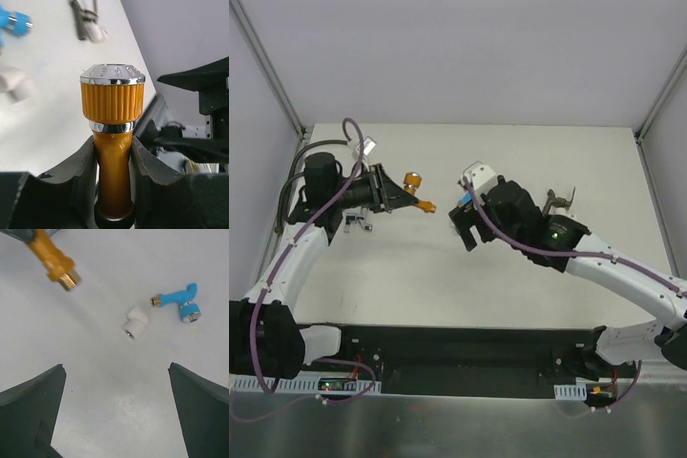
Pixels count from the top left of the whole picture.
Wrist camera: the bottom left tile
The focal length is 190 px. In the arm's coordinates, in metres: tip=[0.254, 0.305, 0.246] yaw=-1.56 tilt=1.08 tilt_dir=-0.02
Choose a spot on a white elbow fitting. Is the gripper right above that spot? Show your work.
White elbow fitting: pixel (135, 323)
Going straight down, the gripper lands at: (112, 377)
Gap right in the image ≈ 0.044 m
Gap up in the image ≈ 0.102 m
Image right, in the arm's axes = (cos(yaw), sin(yaw)) = (cos(-1.56), sin(-1.56)) = (0.011, -1.000)
Image up, in the arm's axes = (-sin(yaw), cos(yaw)) = (1.000, 0.011)
Move = gap right × image right + gap up × image up = 0.044 × (0.011, -1.000) + 0.102 × (1.000, 0.011) = (0.102, -0.043) m
Goal = tip + move = (0.254, 0.305) + (0.102, -0.043) = (0.356, 0.262) m
Distance to move = √(0.102² + (-0.043)²) = 0.111 m
Lined up (within 0.02 m)? 0.111 ≥ 0.02, so no
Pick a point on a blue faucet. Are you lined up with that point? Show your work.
Blue faucet: pixel (178, 300)
Going straight down, the gripper lands at: (112, 377)
Gap right in the image ≈ 0.140 m
Gap up in the image ≈ 0.159 m
Image right, in the arm's axes = (cos(yaw), sin(yaw)) = (cos(-1.56), sin(-1.56)) = (0.011, -1.000)
Image up, in the arm's axes = (-sin(yaw), cos(yaw)) = (1.000, 0.011)
Move = gap right × image right + gap up × image up = 0.140 × (0.011, -1.000) + 0.159 × (1.000, 0.011) = (0.161, -0.138) m
Goal = tip + move = (0.254, 0.305) + (0.161, -0.138) = (0.415, 0.167) m
Distance to move = √(0.161² + (-0.138)²) = 0.212 m
Lined up (within 0.02 m)? 0.212 ≥ 0.02, so no
